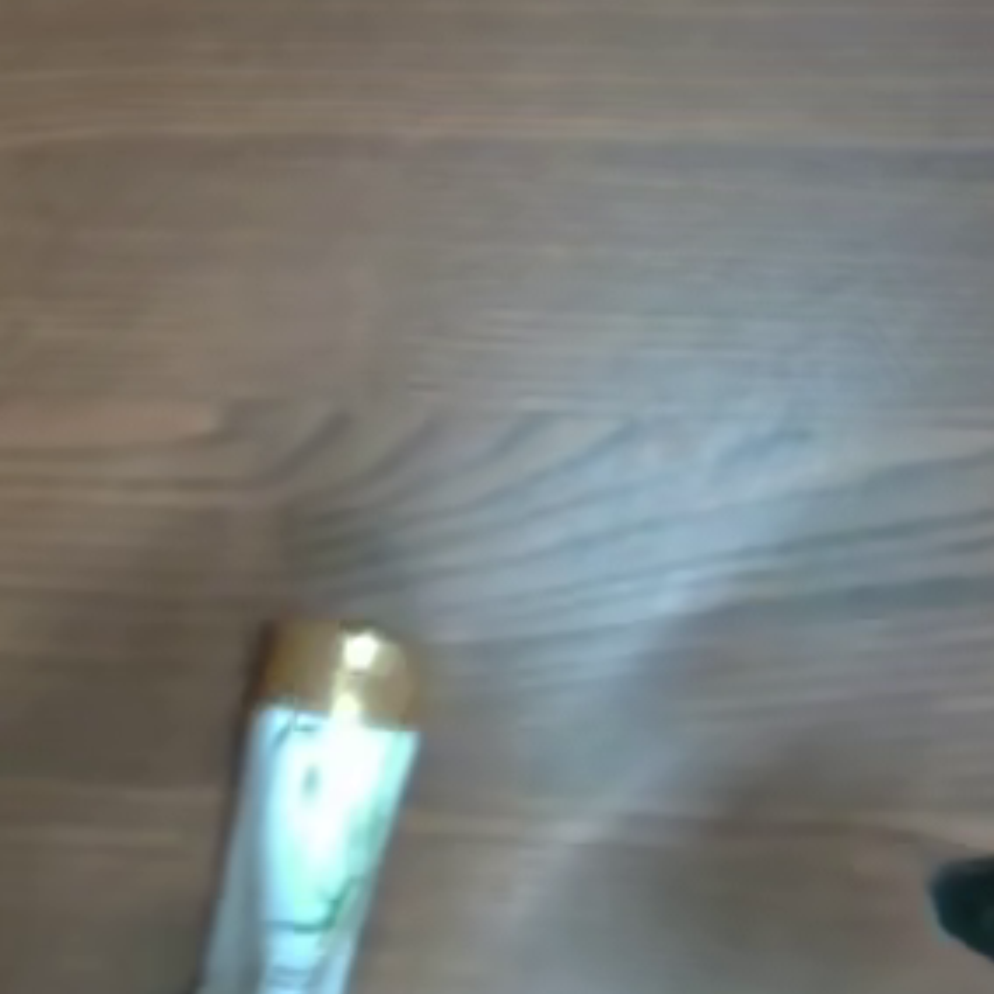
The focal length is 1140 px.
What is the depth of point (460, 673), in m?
0.357
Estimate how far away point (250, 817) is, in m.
0.320
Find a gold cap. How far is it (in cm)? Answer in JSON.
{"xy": [341, 666], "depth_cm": 31.1}
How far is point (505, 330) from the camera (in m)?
0.362
